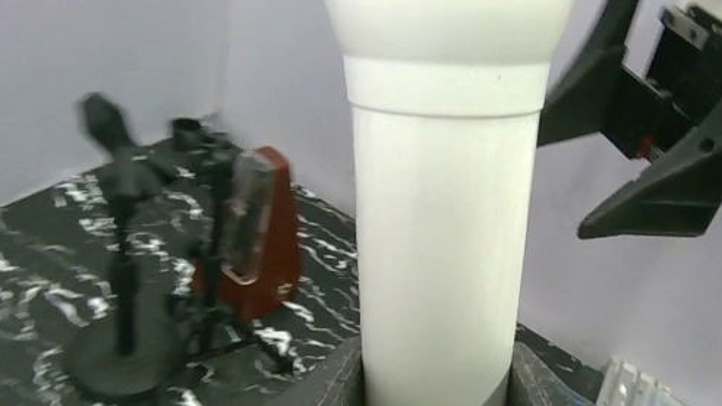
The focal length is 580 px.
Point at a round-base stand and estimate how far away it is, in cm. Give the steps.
Location: (107, 377)
Endpoints: (83, 395), (163, 315)
Size in the image = sqrt((163 - 83)^2 + (395 - 315)^2) = 113 px
Actual size: about 11.5 cm
Distance from the camera = focal length * actual size / size in the image = 580 * 11.5 / 113 = 59.0 cm
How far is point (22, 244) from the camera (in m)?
0.645
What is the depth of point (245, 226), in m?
0.613
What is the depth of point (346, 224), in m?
0.865
